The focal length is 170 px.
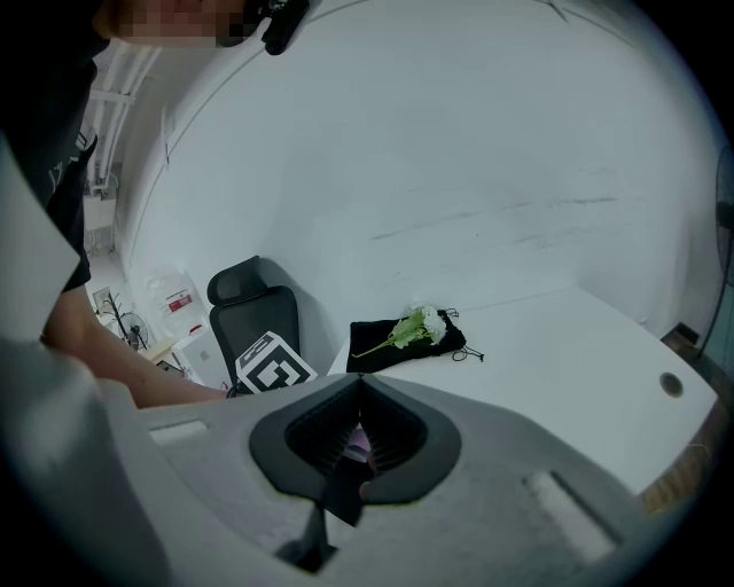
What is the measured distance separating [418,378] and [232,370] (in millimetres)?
935

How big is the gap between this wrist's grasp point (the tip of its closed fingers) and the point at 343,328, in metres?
0.605

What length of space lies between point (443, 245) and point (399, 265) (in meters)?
0.151

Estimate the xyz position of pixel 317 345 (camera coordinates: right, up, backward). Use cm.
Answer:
(-22.5, -25.9, -76.8)

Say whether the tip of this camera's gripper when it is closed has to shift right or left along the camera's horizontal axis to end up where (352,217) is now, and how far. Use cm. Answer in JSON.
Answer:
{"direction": "left", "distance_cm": 3.5}

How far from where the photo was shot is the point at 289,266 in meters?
0.661

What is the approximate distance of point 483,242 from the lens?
46.6 cm

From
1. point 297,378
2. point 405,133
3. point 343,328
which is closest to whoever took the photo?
point 297,378

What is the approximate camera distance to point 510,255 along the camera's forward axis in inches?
17.84

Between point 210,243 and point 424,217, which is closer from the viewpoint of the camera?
point 424,217

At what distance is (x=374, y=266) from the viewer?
0.578m

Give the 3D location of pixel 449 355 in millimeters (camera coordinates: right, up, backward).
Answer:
(209, -165, -393)

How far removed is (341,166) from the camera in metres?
0.486

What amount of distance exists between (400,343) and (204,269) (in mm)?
1145

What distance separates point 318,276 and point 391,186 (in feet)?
1.333

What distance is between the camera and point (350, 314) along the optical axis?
0.665 m

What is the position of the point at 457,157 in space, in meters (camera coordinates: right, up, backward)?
(0.268, 0.388, -0.399)

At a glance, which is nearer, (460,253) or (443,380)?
(443,380)

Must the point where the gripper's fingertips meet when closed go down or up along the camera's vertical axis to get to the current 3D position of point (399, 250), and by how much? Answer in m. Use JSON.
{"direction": "up", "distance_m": 0.179}

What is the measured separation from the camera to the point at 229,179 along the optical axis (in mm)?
582

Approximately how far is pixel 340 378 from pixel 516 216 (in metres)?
0.640

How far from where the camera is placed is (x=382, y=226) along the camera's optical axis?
0.527 m

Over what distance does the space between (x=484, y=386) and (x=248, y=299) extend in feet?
2.809

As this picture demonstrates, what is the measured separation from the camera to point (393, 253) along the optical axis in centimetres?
54.9

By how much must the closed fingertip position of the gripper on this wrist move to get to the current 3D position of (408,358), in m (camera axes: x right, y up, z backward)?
(0.118, -0.122, -0.311)

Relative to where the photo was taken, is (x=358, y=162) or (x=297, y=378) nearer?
(x=297, y=378)

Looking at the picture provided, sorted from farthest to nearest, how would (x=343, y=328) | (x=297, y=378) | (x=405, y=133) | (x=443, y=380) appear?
(x=343, y=328) → (x=405, y=133) → (x=443, y=380) → (x=297, y=378)
